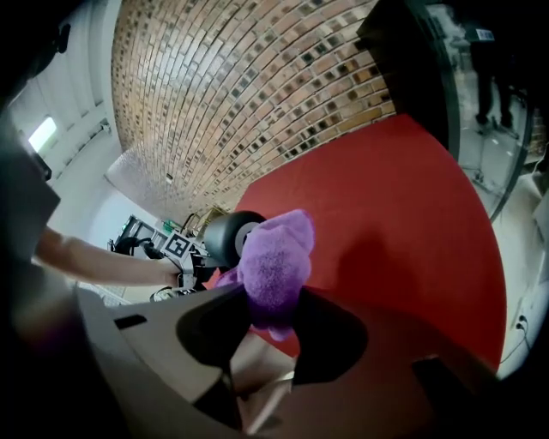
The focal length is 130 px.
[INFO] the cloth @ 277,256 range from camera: 9 centimetres
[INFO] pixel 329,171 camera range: 33 centimetres
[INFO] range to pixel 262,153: 83 centimetres
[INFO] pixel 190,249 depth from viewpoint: 31 centimetres
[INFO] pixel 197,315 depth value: 4 centimetres
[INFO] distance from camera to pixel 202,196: 167 centimetres
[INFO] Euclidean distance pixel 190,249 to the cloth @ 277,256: 33 centimetres
